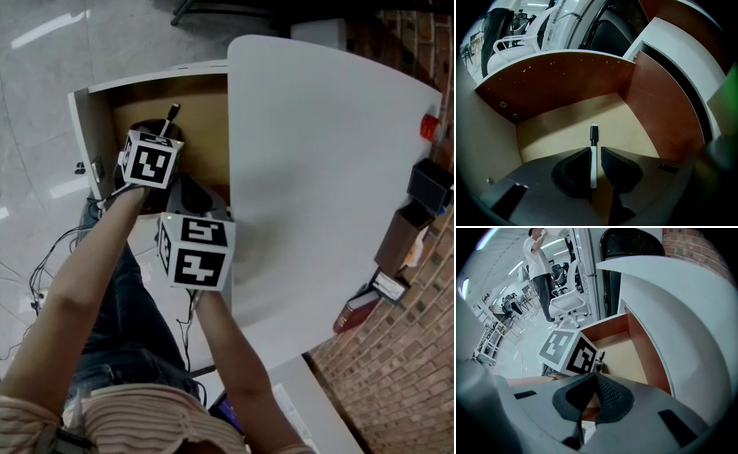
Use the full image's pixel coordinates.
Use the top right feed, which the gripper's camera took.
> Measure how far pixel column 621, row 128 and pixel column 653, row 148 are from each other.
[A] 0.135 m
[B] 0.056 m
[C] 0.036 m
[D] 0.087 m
[A]
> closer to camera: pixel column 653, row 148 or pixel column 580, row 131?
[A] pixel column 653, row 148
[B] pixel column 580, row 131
[B]
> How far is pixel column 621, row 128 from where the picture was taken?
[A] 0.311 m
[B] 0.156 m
[B]
